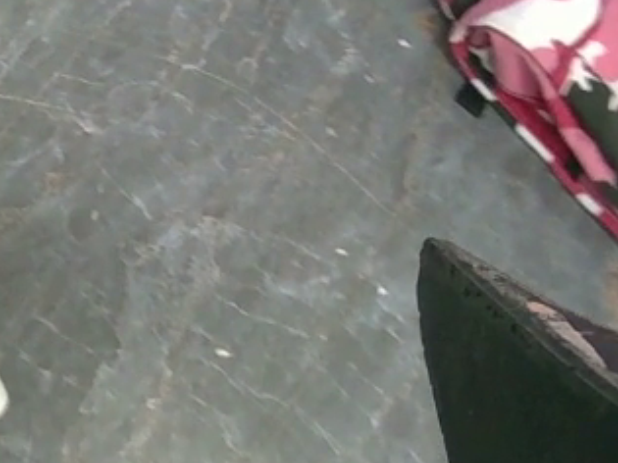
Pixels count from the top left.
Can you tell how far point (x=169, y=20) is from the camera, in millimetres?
382 mm
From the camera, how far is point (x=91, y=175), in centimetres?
34.1 cm
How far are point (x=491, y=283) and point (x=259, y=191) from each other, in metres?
0.254 m
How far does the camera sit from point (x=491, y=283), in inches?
4.9 in
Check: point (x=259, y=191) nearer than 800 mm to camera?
yes
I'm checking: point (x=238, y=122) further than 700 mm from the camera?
no
